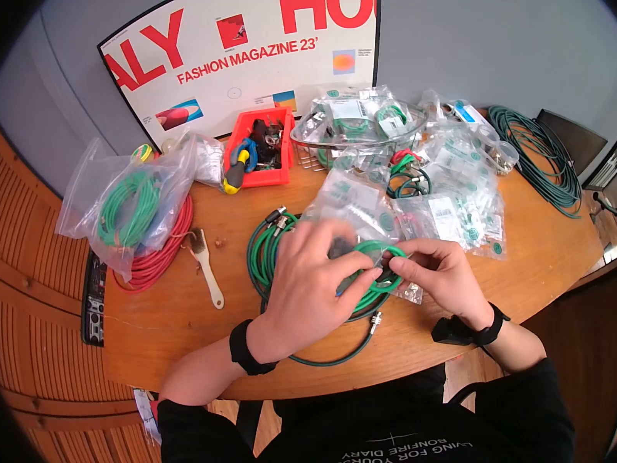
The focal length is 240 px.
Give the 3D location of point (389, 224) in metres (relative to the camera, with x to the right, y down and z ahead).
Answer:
(0.095, -0.008, 0.268)

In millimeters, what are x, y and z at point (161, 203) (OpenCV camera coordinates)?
(-268, -50, 369)

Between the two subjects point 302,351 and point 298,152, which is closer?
point 302,351

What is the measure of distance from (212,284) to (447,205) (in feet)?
1.439

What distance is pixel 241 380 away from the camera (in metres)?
0.293

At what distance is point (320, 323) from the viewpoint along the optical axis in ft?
0.690

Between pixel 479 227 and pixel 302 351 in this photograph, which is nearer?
pixel 302 351

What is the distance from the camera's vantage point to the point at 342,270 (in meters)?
0.208

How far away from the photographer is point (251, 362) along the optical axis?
0.701 ft

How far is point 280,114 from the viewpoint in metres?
0.475

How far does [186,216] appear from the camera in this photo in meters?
0.422

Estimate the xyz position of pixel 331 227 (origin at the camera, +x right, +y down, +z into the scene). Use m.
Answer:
(0.022, -0.004, 0.225)

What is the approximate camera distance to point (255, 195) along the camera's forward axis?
459mm

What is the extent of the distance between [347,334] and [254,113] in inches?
18.60

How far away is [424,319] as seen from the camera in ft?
1.045

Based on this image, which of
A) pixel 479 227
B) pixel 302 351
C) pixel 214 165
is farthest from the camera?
pixel 214 165

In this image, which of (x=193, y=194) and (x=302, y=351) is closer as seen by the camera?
(x=302, y=351)

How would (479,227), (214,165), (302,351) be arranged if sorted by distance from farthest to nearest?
(214,165) → (479,227) → (302,351)

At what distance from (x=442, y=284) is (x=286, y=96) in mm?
502

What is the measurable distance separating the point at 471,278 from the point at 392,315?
14.8cm

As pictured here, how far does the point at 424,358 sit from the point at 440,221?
0.762 feet

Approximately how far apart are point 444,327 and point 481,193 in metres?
0.284

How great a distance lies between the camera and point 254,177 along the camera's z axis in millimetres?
424
